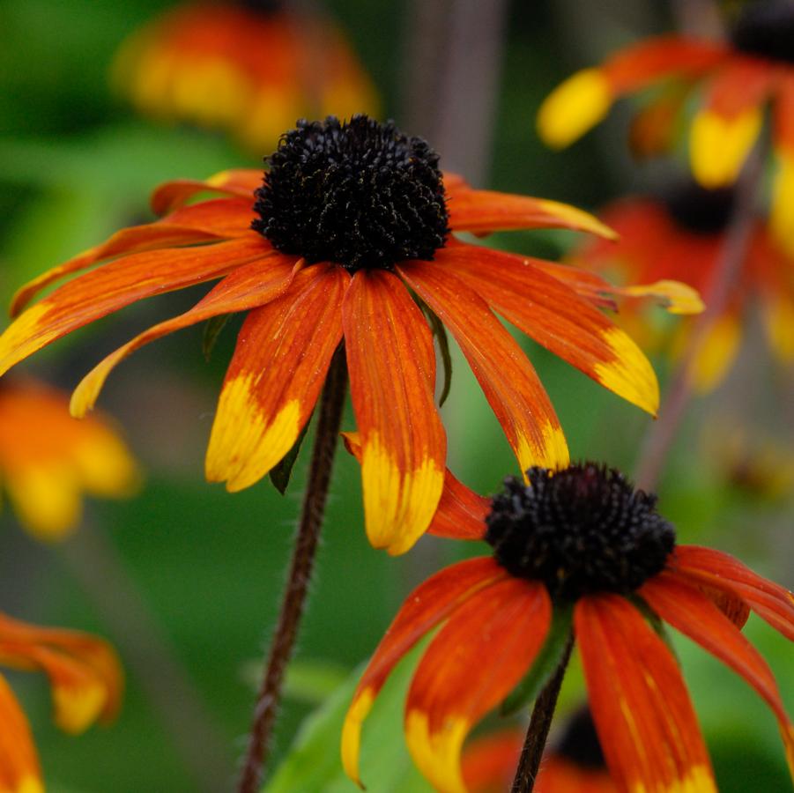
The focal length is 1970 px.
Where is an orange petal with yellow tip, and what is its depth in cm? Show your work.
Location: (394, 410)
Endpoints: (381, 272), (407, 550)
Apparent span = sqrt((407 - 381)^2 + (550 - 272)^2) = 279 px
Physical span: about 1.9 cm
Distance = focal length * physical span / apparent span = 1970 * 1.9 / 279 = 13.4 cm
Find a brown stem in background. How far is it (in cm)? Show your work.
Location: (703, 322)
Endpoints: (642, 488), (764, 142)
Apparent span = sqrt((764 - 642)^2 + (488 - 142)^2) = 367 px
Physical span: about 4.1 cm
Distance = focal length * physical span / apparent span = 1970 * 4.1 / 367 = 22.0 cm
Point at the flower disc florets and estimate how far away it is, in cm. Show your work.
Location: (353, 195)
Endpoints: (262, 186), (445, 205)
Apparent span = sqrt((445 - 262)^2 + (205 - 186)^2) = 184 px
Physical span: about 1.4 cm
Distance = focal length * physical span / apparent span = 1970 * 1.4 / 184 = 15.0 cm
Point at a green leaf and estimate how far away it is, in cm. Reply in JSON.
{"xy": [542, 661], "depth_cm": 12.9}
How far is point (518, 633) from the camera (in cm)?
12.7
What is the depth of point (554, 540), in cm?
13.4
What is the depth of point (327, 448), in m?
0.146
